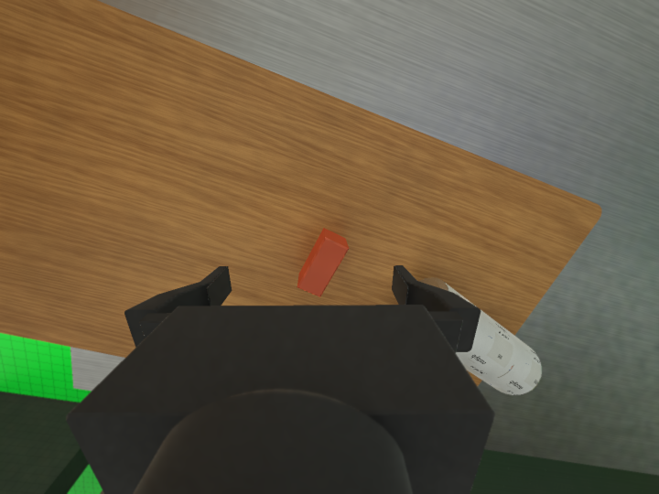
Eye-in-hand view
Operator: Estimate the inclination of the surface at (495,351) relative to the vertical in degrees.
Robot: approximately 70 degrees
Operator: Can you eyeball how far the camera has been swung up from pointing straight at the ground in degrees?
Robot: approximately 21 degrees
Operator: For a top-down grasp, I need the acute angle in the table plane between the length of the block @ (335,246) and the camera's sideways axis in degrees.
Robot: approximately 62 degrees
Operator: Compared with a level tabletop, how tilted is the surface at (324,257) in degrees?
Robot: approximately 0 degrees
